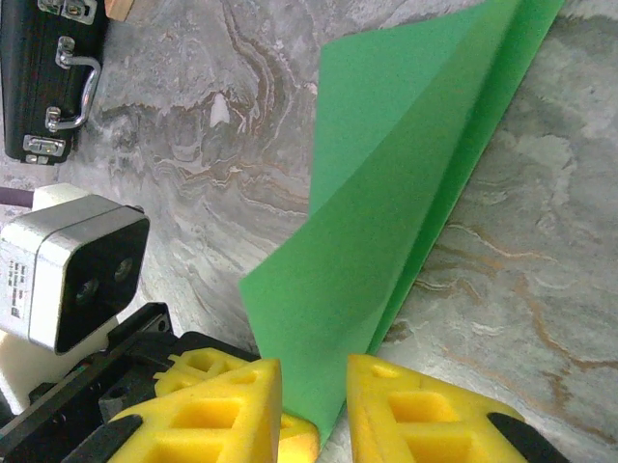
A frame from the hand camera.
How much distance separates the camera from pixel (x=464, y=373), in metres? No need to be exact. 0.11 m
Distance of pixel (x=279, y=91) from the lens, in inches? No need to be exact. 7 in
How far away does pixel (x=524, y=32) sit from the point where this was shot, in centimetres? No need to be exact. 9 cm
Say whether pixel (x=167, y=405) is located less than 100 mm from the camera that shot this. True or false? true
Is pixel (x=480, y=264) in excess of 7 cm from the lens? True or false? true
